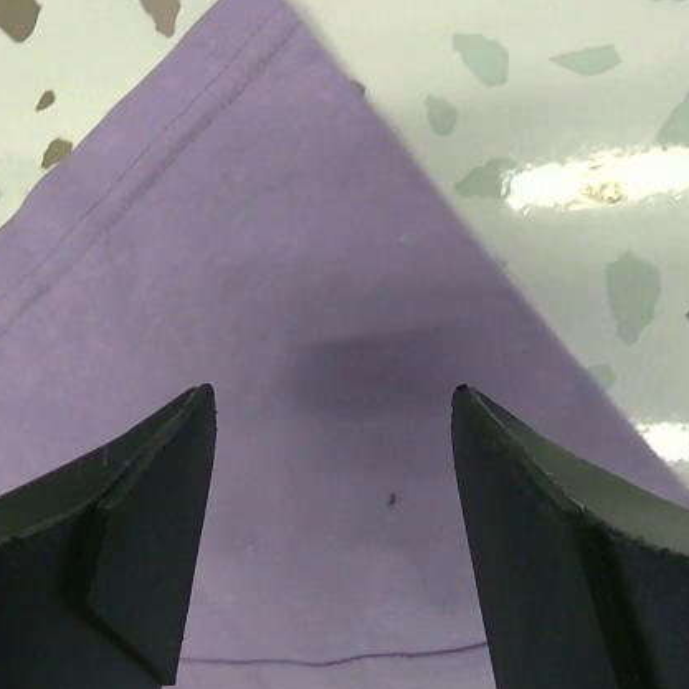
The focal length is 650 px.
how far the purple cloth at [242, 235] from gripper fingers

Measured at the fingertips, my distance to the purple cloth is 5.3 centimeters.

